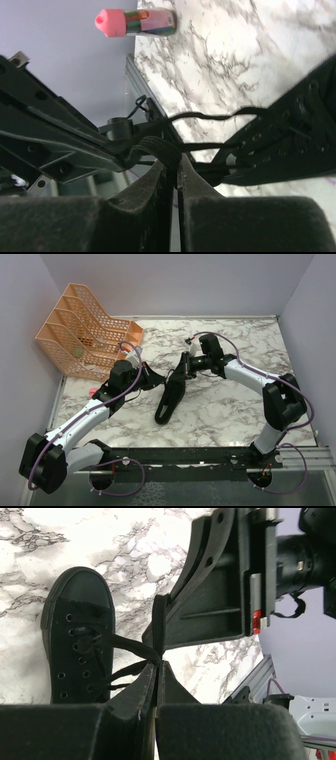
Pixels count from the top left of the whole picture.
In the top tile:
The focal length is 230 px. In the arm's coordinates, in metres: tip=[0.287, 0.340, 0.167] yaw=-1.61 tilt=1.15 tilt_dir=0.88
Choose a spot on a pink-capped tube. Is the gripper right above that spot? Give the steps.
Pink-capped tube: at (138, 22)
Going straight down, the gripper lands at: (276, 132)
Error right in the image ≈ -0.265 m
Error up in the image ≈ 0.121 m
Image right, in the arm's axes = (cos(yaw), sin(yaw)) = (cos(-1.61), sin(-1.61)) = (-0.039, -0.999)
Image up, in the arm's axes = (-sin(yaw), cos(yaw)) = (0.999, -0.039)
Move = error right · image right + error up · image up = -0.265 · (-0.039, -0.999) + 0.121 · (0.999, -0.039) = (0.131, 0.260) m
Goal = tip + move = (0.287, 0.340) + (0.131, 0.260) = (0.418, 0.600) m
Distance to move = √(0.131² + 0.260²) = 0.291 m
Lined up (within 0.02 m)? 0.291 ≥ 0.02, so no
